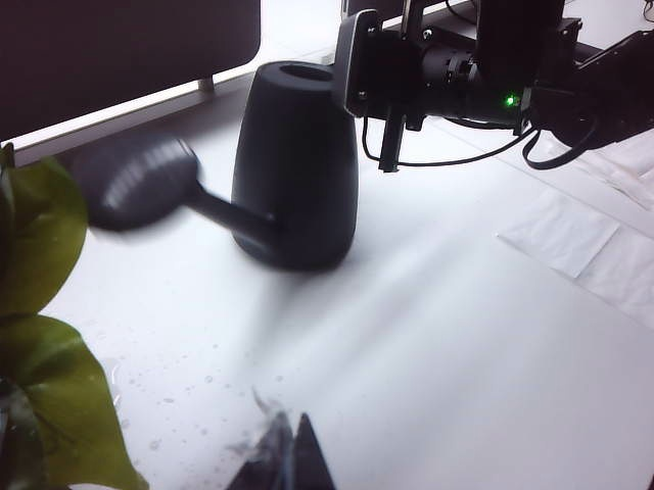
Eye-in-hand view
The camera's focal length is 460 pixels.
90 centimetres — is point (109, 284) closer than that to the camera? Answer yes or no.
yes

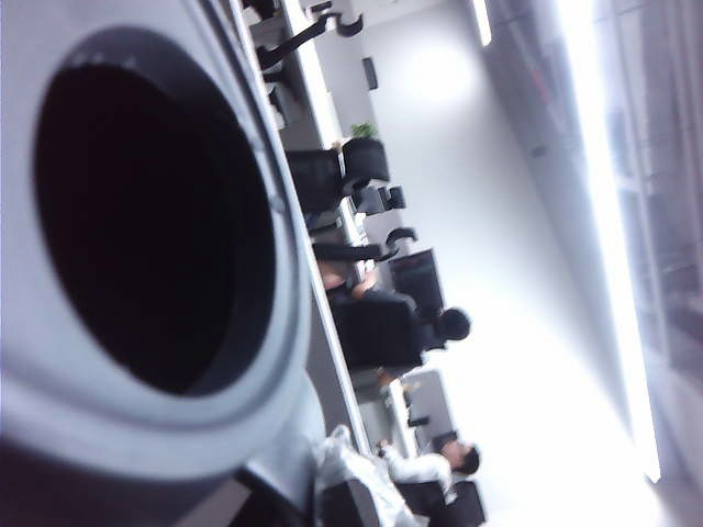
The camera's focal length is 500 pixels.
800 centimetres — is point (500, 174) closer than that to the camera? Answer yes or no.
yes

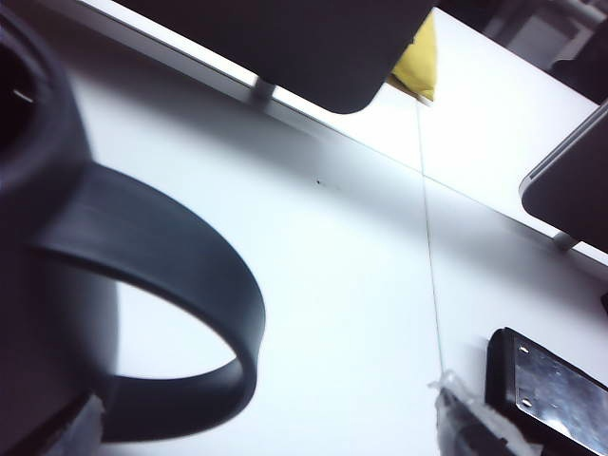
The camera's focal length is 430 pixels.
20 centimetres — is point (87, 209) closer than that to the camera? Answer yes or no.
yes

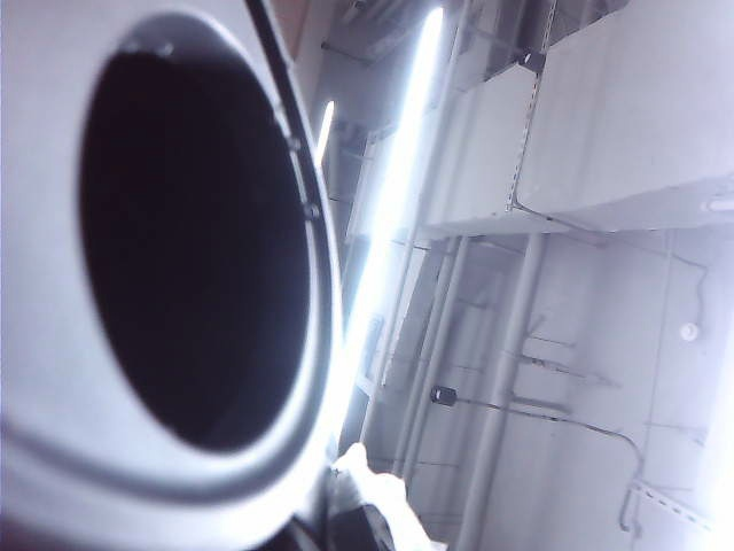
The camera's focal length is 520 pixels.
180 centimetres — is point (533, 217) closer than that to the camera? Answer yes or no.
no

